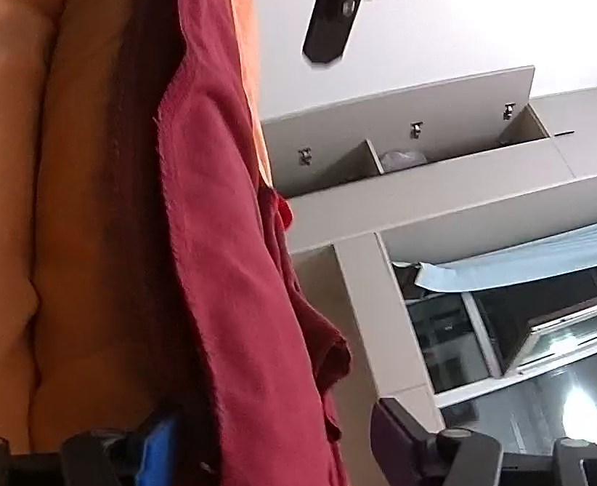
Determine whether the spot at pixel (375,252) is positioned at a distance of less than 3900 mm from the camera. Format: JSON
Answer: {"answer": true}
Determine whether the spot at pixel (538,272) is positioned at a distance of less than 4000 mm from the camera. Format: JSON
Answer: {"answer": true}
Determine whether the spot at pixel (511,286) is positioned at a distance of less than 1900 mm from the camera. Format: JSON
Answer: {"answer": false}
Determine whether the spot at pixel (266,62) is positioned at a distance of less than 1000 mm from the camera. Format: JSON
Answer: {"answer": false}
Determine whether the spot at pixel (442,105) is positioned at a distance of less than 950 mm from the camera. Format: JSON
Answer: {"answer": false}
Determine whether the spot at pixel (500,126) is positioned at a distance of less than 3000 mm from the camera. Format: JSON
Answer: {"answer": true}
